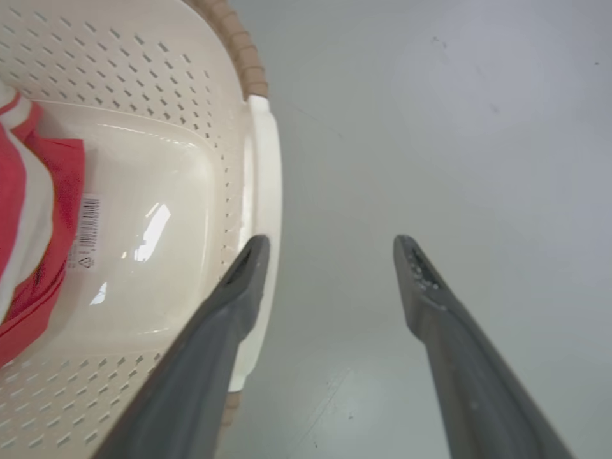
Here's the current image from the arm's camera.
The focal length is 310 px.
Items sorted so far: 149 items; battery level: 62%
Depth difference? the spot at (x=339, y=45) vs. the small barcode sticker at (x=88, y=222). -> 62 mm
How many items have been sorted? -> 149 items
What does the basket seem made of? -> Plastic
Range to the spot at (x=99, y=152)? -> 245 mm
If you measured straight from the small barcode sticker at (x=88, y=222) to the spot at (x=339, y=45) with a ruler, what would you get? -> 274 mm
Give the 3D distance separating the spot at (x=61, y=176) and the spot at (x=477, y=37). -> 412 mm
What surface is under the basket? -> It is on a smooth, plain grey surface.
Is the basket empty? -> No, it holds some cloth.
